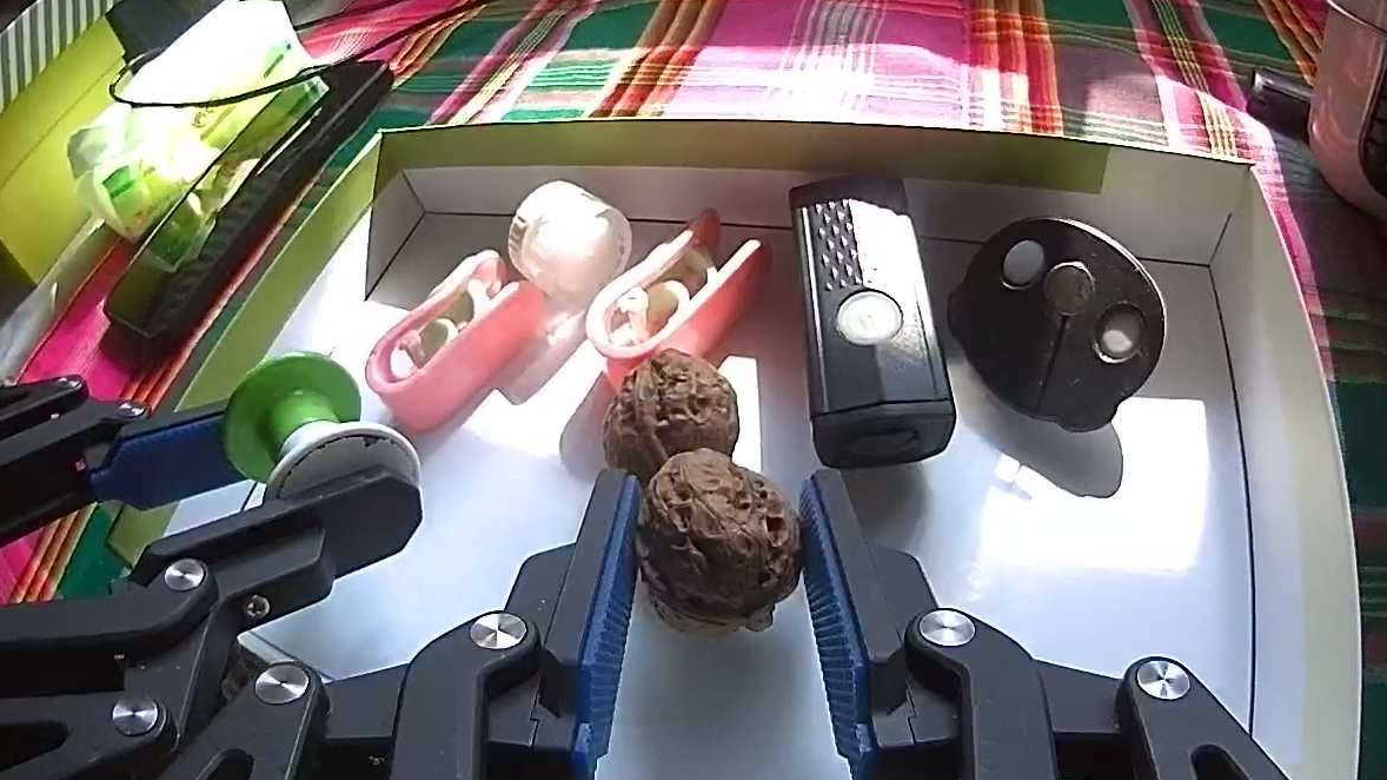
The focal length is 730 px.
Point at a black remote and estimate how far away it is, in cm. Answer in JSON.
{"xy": [877, 367], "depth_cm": 13.3}
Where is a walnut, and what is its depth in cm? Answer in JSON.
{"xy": [719, 542], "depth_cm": 10.3}
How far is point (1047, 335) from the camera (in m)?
0.14
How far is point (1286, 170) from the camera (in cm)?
17.2
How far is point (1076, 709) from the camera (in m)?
0.07
